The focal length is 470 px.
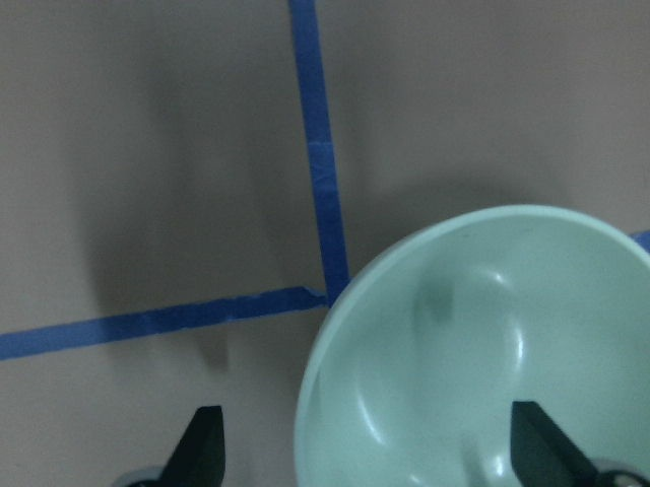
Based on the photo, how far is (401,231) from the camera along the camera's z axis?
0.627 feet

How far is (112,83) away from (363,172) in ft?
0.317

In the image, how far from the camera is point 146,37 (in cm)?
16.7

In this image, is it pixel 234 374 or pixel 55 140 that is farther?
pixel 234 374

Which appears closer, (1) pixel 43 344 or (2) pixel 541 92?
(1) pixel 43 344

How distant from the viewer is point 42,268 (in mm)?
170

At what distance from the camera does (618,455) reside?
0.557 feet

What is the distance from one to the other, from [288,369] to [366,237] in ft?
0.202

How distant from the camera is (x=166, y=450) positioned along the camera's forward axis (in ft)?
0.608

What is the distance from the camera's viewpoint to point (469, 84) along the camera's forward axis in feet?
0.616

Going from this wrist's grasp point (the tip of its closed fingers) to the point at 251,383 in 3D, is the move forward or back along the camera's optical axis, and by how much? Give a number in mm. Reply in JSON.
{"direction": "forward", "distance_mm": 27}

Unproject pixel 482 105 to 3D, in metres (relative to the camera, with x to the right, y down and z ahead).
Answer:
(0.063, -0.057, 0.190)

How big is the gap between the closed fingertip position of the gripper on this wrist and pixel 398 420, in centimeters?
2.9

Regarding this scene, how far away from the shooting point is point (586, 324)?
0.175m

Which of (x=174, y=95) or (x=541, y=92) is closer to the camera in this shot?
(x=174, y=95)

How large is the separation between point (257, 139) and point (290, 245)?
4.2cm

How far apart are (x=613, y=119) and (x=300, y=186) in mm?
138

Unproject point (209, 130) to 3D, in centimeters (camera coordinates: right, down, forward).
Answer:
(-4.4, -4.3, 17.4)

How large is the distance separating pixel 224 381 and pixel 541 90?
0.174 m

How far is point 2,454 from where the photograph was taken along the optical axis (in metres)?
0.175

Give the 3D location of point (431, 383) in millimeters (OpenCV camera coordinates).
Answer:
(41, 54, 186)

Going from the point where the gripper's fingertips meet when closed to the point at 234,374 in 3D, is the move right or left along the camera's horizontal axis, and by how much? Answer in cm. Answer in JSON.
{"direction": "left", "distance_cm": 4.9}

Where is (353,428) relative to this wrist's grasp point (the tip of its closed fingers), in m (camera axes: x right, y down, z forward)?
(-0.003, 0.010, 0.012)

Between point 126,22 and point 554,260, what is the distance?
0.564 ft

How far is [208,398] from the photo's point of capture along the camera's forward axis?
0.186 meters
